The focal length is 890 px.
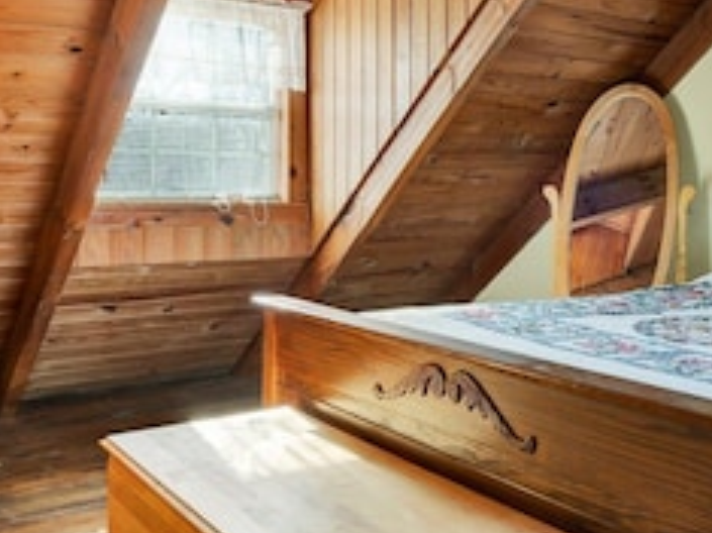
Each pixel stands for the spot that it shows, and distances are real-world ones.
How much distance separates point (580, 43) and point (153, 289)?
2.30m

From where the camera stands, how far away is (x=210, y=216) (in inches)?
174

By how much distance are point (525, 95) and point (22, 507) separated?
246 centimetres

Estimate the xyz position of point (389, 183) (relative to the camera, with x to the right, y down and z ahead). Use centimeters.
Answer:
(17, -39, 405)

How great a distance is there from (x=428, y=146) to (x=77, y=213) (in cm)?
139

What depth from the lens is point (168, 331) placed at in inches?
188

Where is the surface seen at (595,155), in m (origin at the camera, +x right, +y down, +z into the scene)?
(1.12, -0.52, 3.99)

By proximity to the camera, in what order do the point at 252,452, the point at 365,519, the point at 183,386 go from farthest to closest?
the point at 183,386, the point at 252,452, the point at 365,519

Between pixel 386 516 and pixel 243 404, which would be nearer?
pixel 386 516

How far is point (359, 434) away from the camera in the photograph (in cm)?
218

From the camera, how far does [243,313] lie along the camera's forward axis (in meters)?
4.86

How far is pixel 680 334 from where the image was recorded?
2298 millimetres

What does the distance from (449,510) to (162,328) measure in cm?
329

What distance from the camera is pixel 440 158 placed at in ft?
13.0

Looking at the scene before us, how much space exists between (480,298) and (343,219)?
1.00 m

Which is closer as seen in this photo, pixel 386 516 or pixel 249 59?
pixel 386 516

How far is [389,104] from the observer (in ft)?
13.1

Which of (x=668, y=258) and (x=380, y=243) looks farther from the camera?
(x=380, y=243)

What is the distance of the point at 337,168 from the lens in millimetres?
4431

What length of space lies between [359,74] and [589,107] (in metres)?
1.11

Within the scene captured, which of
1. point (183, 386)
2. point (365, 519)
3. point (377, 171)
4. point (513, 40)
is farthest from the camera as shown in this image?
point (183, 386)

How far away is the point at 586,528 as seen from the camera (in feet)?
4.92

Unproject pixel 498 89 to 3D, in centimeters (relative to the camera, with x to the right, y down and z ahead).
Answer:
(61, -75, 364)
